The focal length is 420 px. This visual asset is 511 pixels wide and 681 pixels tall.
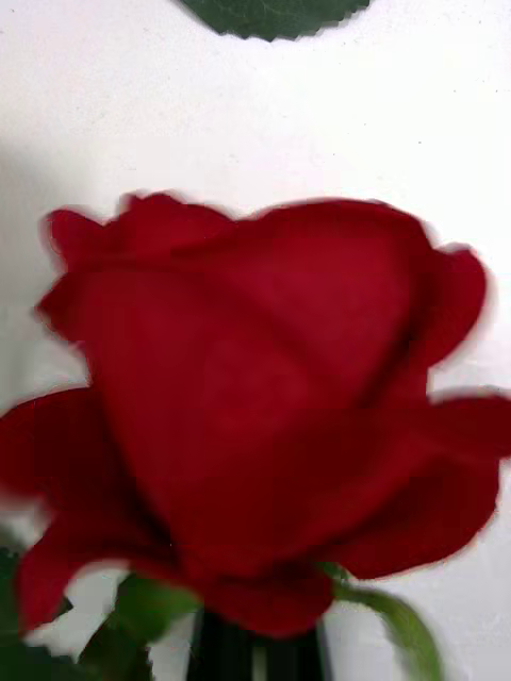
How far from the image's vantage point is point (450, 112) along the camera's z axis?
124 mm

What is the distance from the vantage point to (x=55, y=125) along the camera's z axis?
0.122 m

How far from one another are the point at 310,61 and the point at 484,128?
0.056m

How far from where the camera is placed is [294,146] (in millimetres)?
126

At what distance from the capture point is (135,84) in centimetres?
12.2

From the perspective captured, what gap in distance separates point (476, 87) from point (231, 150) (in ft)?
0.250

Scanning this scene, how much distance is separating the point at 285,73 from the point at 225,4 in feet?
0.084

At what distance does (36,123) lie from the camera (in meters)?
0.122

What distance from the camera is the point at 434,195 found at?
0.412ft

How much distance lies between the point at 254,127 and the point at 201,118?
16 millimetres

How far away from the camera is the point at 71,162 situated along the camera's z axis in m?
0.124

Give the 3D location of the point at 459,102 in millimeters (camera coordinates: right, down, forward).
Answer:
(64, -73, 126)

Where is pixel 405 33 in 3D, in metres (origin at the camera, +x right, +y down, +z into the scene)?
(0.047, -0.093, 0.125)

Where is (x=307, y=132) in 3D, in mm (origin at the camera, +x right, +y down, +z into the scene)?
(17, -63, 126)

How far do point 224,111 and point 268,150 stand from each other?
0.018 meters

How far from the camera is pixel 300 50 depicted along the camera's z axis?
126mm

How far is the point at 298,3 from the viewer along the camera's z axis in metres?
0.122
